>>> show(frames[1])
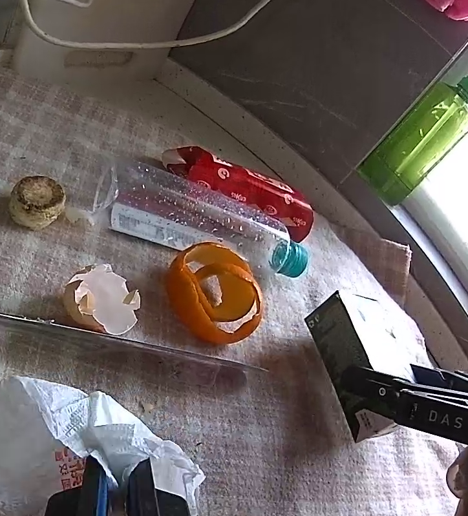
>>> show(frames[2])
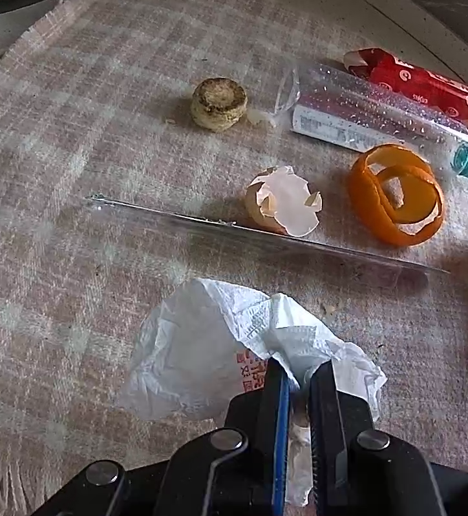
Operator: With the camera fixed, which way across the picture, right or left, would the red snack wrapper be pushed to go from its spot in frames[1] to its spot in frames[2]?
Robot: Right
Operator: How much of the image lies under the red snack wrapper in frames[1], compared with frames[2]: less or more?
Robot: Less
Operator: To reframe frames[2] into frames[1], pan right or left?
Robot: Right
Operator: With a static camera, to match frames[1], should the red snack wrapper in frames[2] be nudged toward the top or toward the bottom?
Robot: Toward the bottom
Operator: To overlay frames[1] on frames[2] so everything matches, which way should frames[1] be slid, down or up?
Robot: Up
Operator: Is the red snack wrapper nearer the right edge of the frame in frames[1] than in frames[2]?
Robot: No
